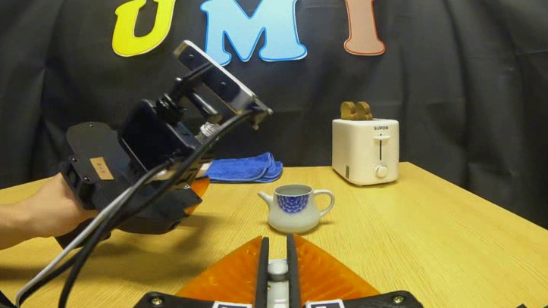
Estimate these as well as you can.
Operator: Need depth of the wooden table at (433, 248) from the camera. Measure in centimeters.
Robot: 25.0 centimeters
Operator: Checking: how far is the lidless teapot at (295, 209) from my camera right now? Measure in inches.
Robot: 13.5 inches
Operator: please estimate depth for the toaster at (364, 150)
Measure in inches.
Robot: 20.0 inches
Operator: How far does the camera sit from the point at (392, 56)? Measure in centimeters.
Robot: 68.0 centimeters
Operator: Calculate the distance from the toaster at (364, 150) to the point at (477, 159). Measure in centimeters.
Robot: 41.9 centimeters
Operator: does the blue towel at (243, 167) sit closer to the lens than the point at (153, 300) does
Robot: no
